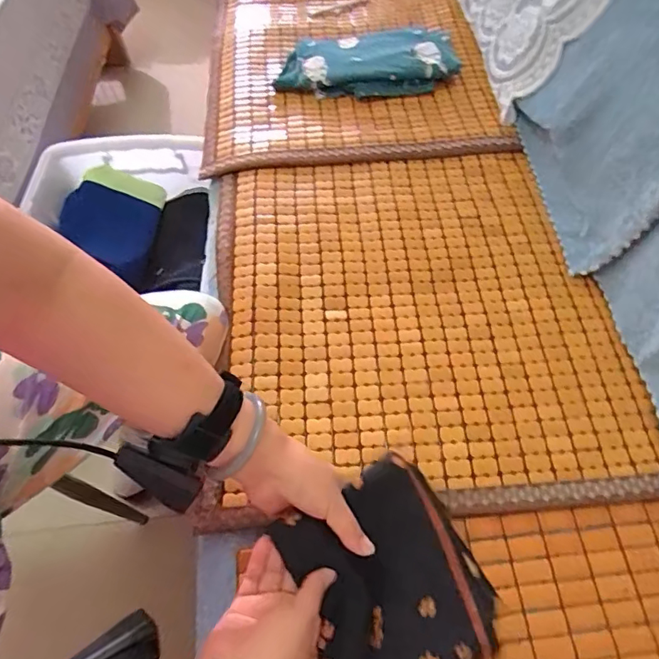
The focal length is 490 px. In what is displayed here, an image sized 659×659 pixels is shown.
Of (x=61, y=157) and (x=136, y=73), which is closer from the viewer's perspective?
(x=61, y=157)

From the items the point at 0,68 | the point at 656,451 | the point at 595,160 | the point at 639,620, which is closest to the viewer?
the point at 639,620

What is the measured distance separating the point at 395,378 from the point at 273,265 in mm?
216

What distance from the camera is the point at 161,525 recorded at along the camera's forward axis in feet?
2.972

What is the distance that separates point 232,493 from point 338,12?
3.024 ft

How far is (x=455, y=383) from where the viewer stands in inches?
22.71

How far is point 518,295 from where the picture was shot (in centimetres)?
62.6

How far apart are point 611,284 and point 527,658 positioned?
42.4 cm

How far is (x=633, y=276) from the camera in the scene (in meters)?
0.575

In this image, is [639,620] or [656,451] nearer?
[639,620]

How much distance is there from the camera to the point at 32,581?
837 millimetres

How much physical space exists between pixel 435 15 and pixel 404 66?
221 mm

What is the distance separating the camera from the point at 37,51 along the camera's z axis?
1032 mm

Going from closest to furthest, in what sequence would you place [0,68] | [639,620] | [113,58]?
1. [639,620]
2. [0,68]
3. [113,58]

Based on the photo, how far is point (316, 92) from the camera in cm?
81.1

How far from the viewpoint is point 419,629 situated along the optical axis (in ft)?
1.522

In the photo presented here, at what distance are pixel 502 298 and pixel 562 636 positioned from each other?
35.8 cm

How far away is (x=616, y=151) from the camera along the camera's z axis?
0.593 m

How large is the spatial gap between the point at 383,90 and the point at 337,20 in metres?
0.256

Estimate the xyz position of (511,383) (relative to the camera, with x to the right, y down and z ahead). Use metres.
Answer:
(0.215, 0.062, 0.577)

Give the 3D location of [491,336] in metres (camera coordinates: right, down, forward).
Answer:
(0.201, 0.008, 0.603)

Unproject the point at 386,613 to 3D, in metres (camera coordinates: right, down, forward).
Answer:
(0.053, 0.256, 0.470)

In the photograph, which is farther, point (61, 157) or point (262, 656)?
point (61, 157)
